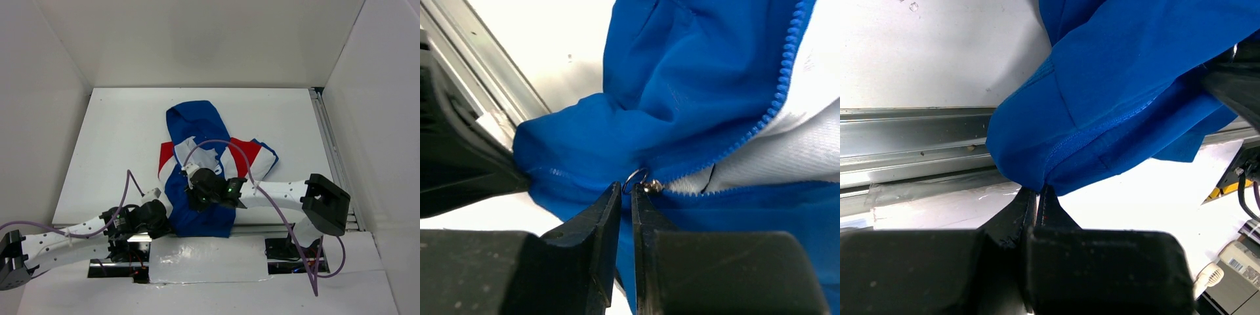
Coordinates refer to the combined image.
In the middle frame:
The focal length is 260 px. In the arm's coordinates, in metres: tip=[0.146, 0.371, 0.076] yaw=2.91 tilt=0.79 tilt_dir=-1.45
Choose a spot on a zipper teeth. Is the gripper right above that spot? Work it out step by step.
Zipper teeth: at (787, 59)
Spot straight below the gripper: (632, 183)
Error right in the image ≈ 0.079 m
Error up in the image ≈ 0.067 m
Image right, in the arm's axes = (cos(yaw), sin(yaw)) = (cos(2.91), sin(2.91)) = (-0.973, 0.230)
Image up, in the arm's axes = (-sin(yaw), cos(yaw)) = (-0.230, -0.973)
Move = error right × image right + error up × image up = 0.079 × (-0.973, 0.230) + 0.067 × (-0.230, -0.973) = (-0.092, -0.047) m
Goal = tip + move = (0.146, 0.371) + (-0.092, -0.047) = (0.054, 0.324) m
Length of the move = √((-0.092)² + (-0.047)²) = 0.103 m
Lined up (within 0.02 m)? 0.103 ≥ 0.02, so no
